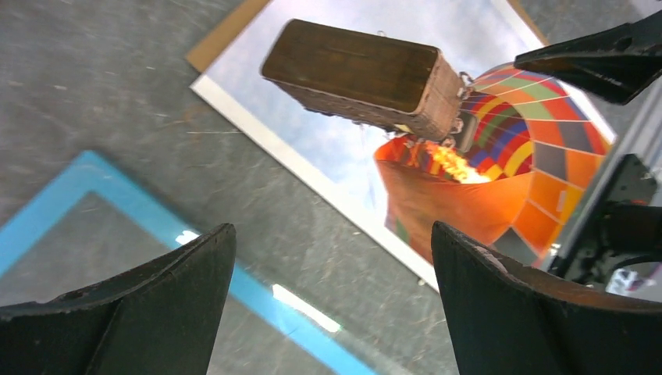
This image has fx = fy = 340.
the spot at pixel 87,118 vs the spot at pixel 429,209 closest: The spot at pixel 87,118.
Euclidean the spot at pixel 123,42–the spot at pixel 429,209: 0.302 meters.
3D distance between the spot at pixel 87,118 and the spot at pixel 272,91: 0.140 meters.
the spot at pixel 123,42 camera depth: 0.257 meters.
